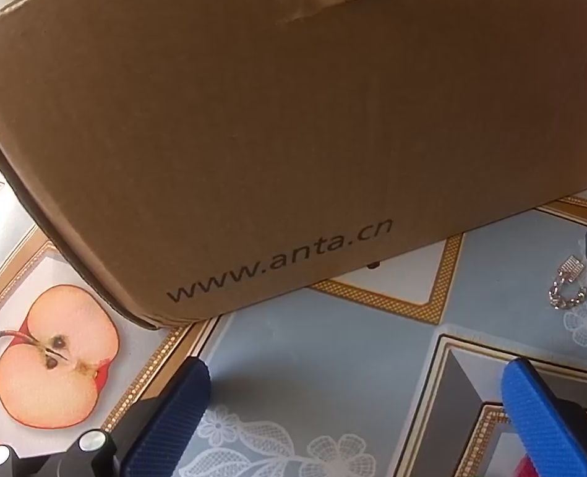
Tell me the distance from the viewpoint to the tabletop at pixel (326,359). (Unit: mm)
About 120 mm.
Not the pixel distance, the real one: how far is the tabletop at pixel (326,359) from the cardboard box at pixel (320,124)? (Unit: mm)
About 75 mm.
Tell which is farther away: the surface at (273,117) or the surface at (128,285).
The surface at (128,285).
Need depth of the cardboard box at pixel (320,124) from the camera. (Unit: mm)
About 85 mm.
